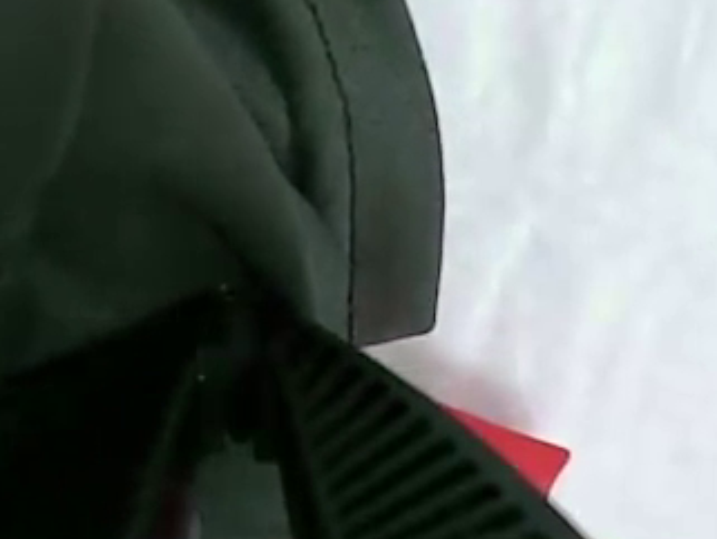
Q: Find the distance between pixel (445, 224) and the camera.
A: 160 mm.
Q: Work out whether pixel (470, 48) or pixel (548, 372) is the more distant one.
A: Pixel (548, 372).
Q: is pixel (289, 23) further away than 210 mm from cam
A: No.
Q: Estimate how far from the lens pixel (514, 112) is.
A: 152 mm.
Q: Give the 3D distance separating pixel (470, 48) and pixel (289, 23).
A: 30 mm.
Q: Find out if pixel (615, 25) is farther than 66 mm from the camera
A: Yes.
Q: From the camera, how far is pixel (454, 133)?
A: 153 mm.
